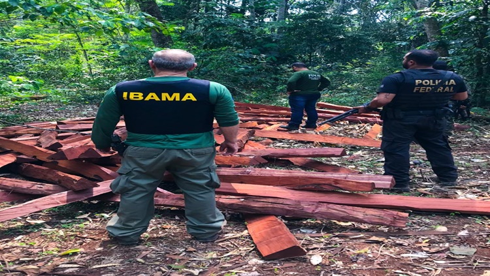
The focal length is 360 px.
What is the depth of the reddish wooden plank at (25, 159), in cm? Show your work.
Opposite edges: (16, 159), (38, 160)
Actual size ≈ 29.6 cm
Size in pixels = sqrt((38 - 16)^2 + (160 - 159)^2) = 22 px
Distance from the camera = focal length * actual size / size in pixels = 360 * 29.6 / 22 = 484.4 cm
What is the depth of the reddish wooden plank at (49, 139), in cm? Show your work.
Opposite edges: (38, 143), (61, 143)
Actual size ≈ 32.8 cm
Size in pixels = 61 - 38 = 23 px
Distance from the camera = focal length * actual size / size in pixels = 360 * 32.8 / 23 = 513.4 cm
